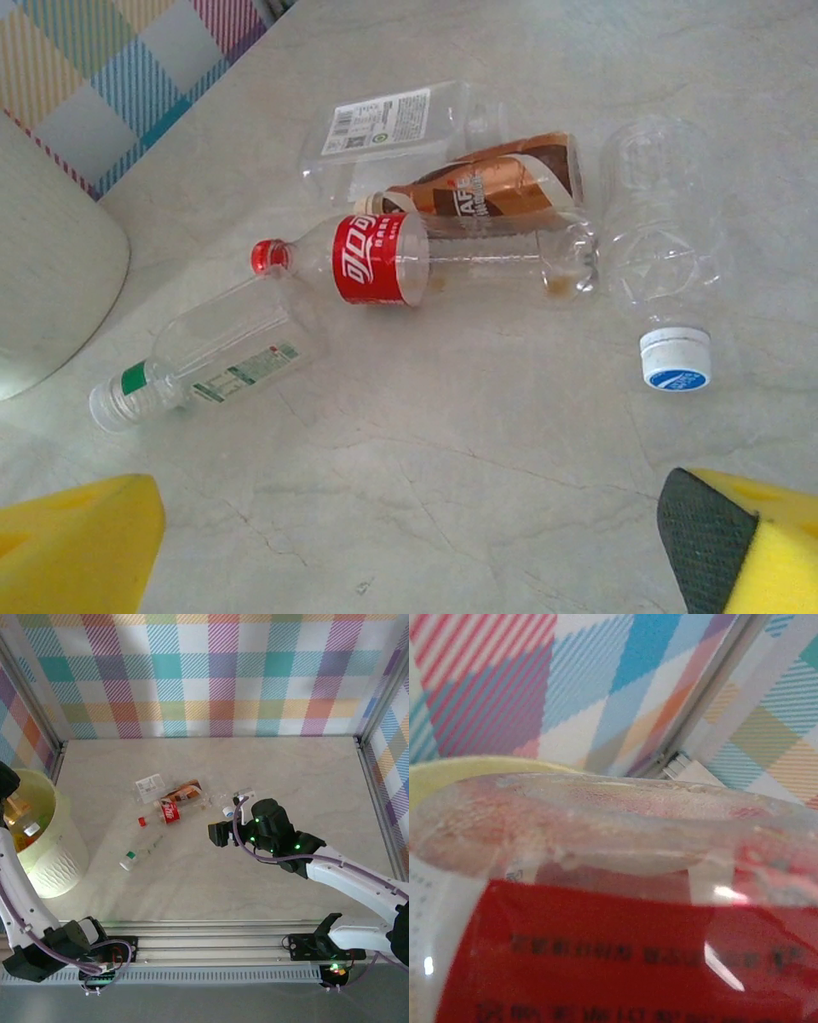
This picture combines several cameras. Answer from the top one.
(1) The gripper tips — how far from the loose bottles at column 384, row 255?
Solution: I estimate 23.1 centimeters.
